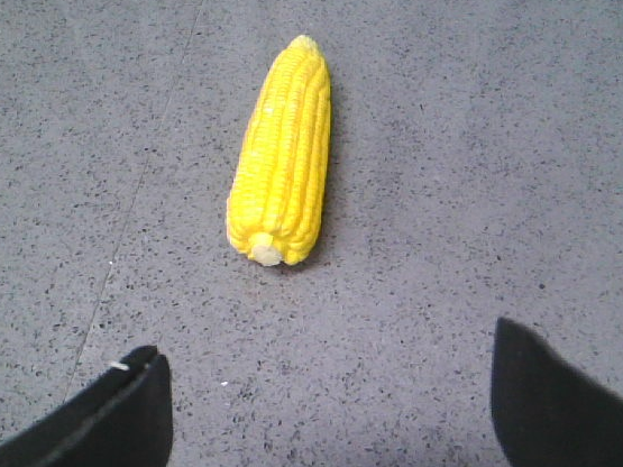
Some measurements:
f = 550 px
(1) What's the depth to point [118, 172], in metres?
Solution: 0.345 m or so.
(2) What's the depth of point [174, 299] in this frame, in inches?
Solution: Roughly 11.6 in.
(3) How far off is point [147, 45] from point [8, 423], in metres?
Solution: Somewhere around 0.279 m.
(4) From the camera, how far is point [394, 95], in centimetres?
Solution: Roughly 39.1 cm.
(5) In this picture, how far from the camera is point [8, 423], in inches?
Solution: Approximately 10.1 in.
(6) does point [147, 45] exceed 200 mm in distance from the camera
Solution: Yep
